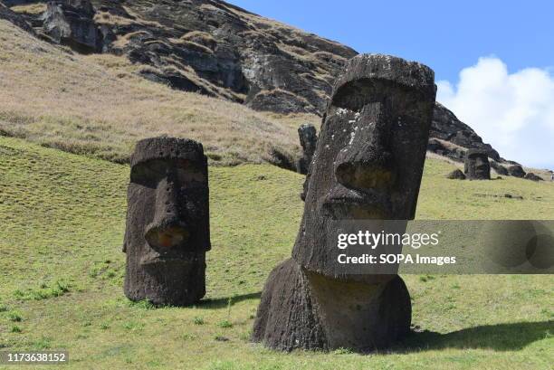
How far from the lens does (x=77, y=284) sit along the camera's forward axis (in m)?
16.0

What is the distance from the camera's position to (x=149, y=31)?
7194 centimetres

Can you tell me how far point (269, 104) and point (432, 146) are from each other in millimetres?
20259

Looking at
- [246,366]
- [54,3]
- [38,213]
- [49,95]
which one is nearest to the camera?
[246,366]

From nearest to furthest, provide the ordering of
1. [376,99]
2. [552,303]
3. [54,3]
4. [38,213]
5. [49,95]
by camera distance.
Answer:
[376,99] → [552,303] → [38,213] → [49,95] → [54,3]

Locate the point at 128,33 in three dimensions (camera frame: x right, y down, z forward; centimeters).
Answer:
(-1651, -1696, 6919)

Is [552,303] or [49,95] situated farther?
[49,95]

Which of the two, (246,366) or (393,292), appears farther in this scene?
(393,292)

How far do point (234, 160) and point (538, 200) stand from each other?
15.1m

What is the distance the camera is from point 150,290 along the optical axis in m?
12.9

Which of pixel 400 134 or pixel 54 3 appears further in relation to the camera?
pixel 54 3

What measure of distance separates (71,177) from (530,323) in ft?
70.6

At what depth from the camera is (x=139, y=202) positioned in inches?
525

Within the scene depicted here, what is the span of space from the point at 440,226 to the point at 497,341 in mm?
11936

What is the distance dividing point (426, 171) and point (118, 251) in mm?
28295

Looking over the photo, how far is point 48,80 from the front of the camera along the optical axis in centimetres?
4531

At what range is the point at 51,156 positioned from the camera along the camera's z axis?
27.8 meters

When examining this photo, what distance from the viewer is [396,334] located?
8.50 meters

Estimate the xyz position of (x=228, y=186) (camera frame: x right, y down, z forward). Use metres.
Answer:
(-2.23, 0.08, 28.56)

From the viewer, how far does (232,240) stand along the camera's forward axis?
20391 millimetres

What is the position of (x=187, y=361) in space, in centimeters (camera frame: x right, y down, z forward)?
(-118, 233, 818)

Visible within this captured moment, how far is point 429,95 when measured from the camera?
329 inches

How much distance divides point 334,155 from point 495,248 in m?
8.54
